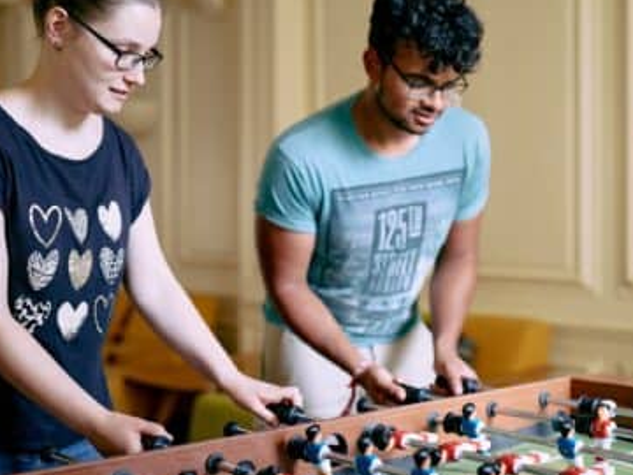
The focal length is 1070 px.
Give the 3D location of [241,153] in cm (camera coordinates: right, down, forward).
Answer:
(-37, -41, 530)

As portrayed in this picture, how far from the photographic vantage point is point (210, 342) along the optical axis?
1.96m

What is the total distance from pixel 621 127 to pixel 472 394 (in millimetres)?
2121

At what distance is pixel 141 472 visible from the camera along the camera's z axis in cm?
141

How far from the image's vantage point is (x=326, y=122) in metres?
2.48

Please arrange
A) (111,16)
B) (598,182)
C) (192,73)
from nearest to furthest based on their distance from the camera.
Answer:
(111,16) → (598,182) → (192,73)

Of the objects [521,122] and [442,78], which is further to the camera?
[521,122]

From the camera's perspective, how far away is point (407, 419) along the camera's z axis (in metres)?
1.77

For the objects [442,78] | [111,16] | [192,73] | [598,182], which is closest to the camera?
[111,16]

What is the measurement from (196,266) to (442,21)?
3.83 m

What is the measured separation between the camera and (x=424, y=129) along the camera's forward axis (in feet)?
7.76

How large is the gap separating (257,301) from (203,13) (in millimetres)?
1627

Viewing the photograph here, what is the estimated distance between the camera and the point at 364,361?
2.23 metres

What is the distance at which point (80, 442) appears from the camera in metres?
1.79

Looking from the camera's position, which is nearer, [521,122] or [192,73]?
[521,122]

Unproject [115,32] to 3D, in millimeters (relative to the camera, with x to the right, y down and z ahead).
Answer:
(-326, -332, 1758)

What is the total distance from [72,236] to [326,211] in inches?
31.3

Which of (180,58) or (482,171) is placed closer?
(482,171)

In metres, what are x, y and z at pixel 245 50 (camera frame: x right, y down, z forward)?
(-0.35, -0.92, 5.28)

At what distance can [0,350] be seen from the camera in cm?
155

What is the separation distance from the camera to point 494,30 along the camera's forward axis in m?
4.14

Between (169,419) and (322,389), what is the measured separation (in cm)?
266

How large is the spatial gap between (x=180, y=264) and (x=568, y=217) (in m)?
2.70
